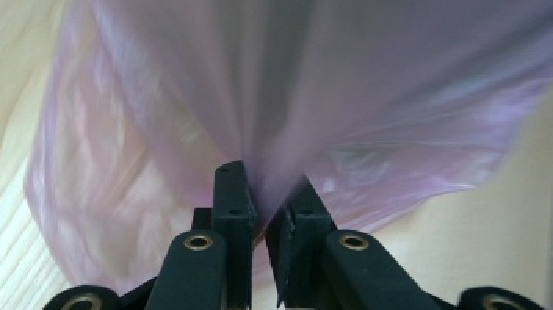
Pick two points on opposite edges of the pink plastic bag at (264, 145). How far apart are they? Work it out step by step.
Actual size: about 24.7 cm
Endpoints: (35, 145), (509, 145)
Apparent size = 509 - 35 = 474 px
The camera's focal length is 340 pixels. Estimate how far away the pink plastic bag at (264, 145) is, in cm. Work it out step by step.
Distance from the camera = focal length * actual size / apparent size = 340 * 24.7 / 474 = 17.7 cm
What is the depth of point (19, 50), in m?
0.188
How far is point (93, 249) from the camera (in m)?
0.136
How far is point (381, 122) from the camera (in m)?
0.174
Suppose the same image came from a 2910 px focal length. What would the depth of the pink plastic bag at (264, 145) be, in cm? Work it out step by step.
Distance from the camera = focal length * actual size / apparent size = 2910 * 24.7 / 474 = 151.6 cm
